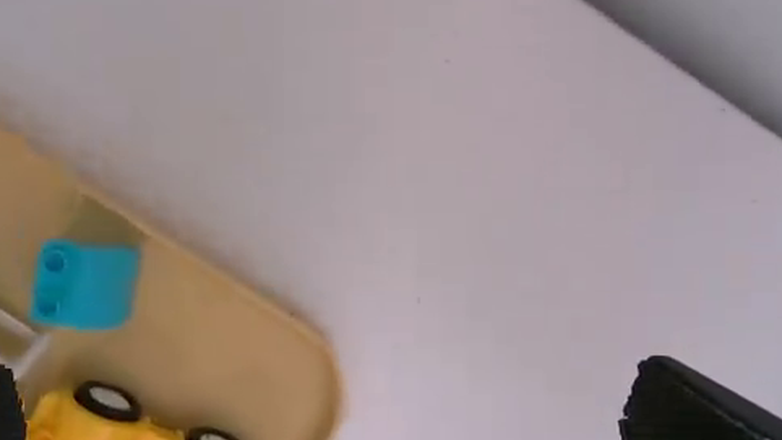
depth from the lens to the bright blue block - 24.6 centimetres
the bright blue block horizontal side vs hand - left
